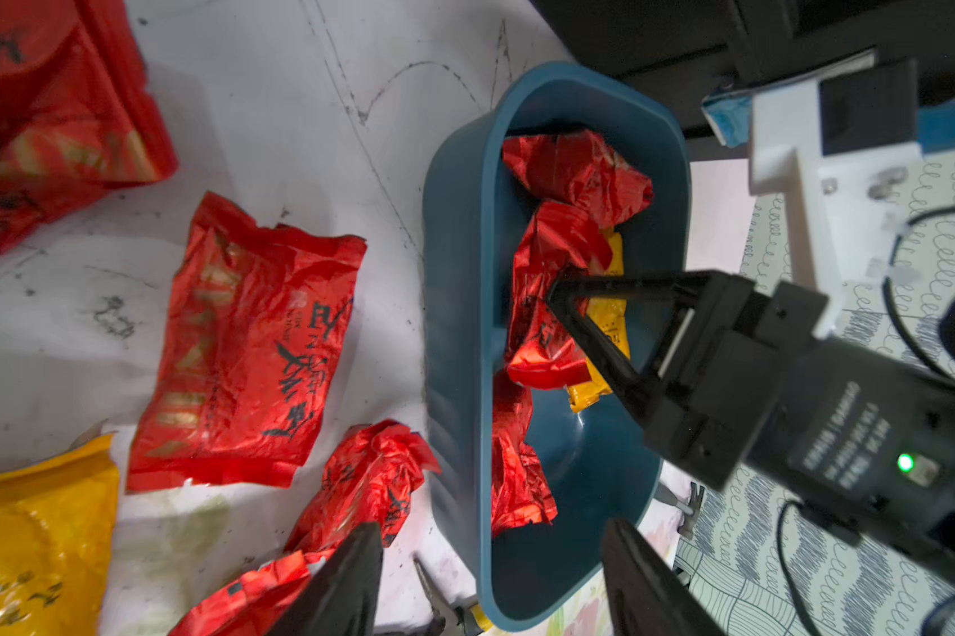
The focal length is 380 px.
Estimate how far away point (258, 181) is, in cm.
14.3
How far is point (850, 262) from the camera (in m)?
0.144
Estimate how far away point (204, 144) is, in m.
0.131
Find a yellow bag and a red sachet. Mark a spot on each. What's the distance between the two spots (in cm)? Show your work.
Yellow bag: at (62, 551), depth ≈ 10.1 cm
Red sachet: at (261, 298), depth ≈ 12.6 cm
Offset across the image ≈ 7.5 cm
Depth offset = 12.6 - 10.1 = 2.5 cm
Total distance = √(offset across the image² + depth offset²) = √(7.5² + 2.5²) = 7.9 cm
